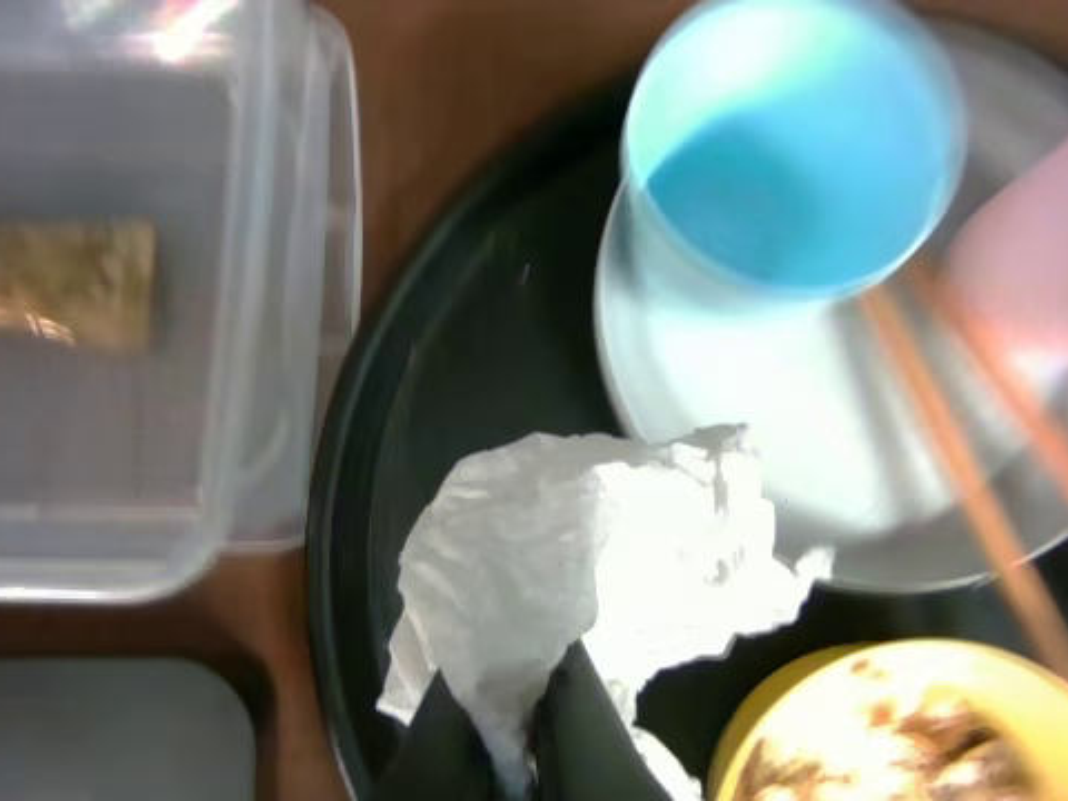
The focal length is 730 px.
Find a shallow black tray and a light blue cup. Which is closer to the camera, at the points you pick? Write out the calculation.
Shallow black tray: at (470, 374), depth ≈ 25.1 cm
Light blue cup: at (797, 130), depth ≈ 20.1 cm
Depths: 20.1 < 25.1
Answer: light blue cup
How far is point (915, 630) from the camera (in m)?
0.240
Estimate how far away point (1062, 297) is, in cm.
19.3
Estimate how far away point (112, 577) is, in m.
0.246
